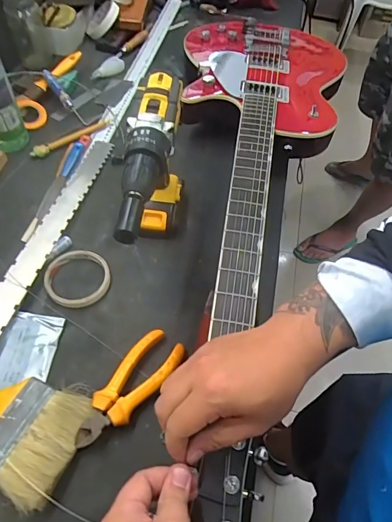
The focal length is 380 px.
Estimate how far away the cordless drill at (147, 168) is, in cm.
48.6
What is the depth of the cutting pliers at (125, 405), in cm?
44.5
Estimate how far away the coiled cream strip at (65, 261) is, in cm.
52.8
